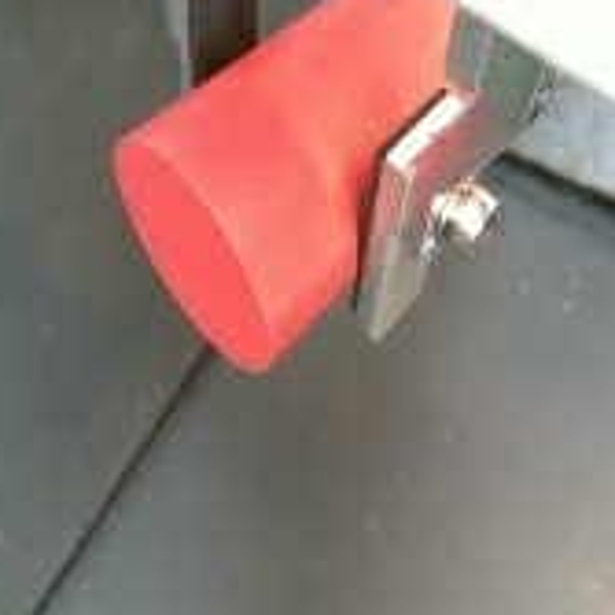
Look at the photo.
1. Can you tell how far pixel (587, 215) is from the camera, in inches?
12.2
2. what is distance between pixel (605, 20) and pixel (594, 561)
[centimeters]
19.8
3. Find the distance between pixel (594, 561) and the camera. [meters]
0.222
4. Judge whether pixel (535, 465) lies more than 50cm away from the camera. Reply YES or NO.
NO.
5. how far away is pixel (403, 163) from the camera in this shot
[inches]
4.5
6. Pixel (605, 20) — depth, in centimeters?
6.5
